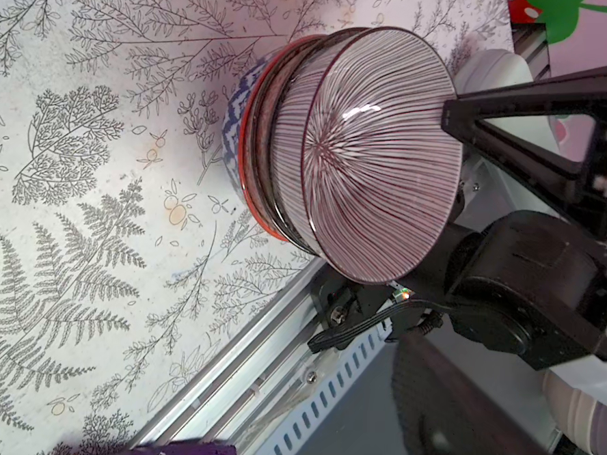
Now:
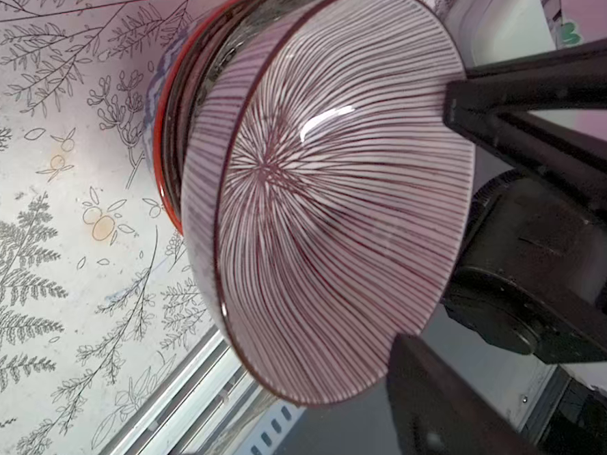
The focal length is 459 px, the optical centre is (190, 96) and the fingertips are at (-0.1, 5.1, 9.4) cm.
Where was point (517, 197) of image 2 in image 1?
[512, 224]
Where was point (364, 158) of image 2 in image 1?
[387, 153]
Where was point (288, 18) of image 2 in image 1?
[339, 44]
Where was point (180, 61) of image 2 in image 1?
[263, 78]
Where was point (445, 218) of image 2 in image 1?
[439, 194]
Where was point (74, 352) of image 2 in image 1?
[144, 318]
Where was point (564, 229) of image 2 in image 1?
[549, 248]
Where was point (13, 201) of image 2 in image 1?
[118, 180]
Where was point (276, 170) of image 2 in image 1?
[327, 150]
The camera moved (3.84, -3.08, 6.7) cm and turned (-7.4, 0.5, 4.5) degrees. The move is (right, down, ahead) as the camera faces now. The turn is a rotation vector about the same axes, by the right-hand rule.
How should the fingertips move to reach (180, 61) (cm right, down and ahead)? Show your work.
Match in image 1: (263, 78)
Lens distortion: small
With the camera's turn undone = (263, 78) rotated by (7.4, -0.5, -4.5) degrees = (256, 12)
Parallax in x = 256 - 180 = 76 px
Pixels from centre = 256 - 190 = 66 px
Depth = (focal length * move right - pixels from centre * move ahead) / parallax = (459 * 3.84 - 66 * 6.7) / 76 = (1762.56 - 442.2) / 76 = 1320.36 / 76 = 17.4 cm
Right of the camera = (x - centre x) * depth / focal length = (180 - 190) * 17.4 / 459 = -0.4 cm
Down from the camera = (y - centre y) * depth / focal length = (61 - 96) * 17.4 / 459 = -1.3 cm
Offset = (right, down, depth) - fingertips = (-0.4, -1.3, 17.4) - (-0.1, 5.1, 9.4) = (-0.3, -6.4, 8.0) cm
Between the fingers? no
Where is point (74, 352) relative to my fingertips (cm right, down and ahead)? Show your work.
Match in image 1: (144, 318)
Lens distortion: small
With the camera's turn undone = (144, 318) rotated by (7.4, -0.5, -4.5) degrees = (157, 252)
Parallax in y = 252 - 352 = -100 px
Pixels from centre = 252 - 96 = 156 px
Depth = (focal length * move down - pixels from centre * move ahead) / parallax = (459 * (-3.08) - 156 * 6.7) / (-100) = (-1413.72 - 1045.2) / (-100) = -2458.92 / (-100) = 24.6 cm
Right of the camera ~ -6.2 cm
Down from the camera ~ 12.8 cm
Offset = (right, down, depth) - fingertips = (-6.2, 12.8, 24.6) - (-0.1, 5.1, 9.4) = (-6.1, 7.7, 15.2) cm
Between the fingers? no
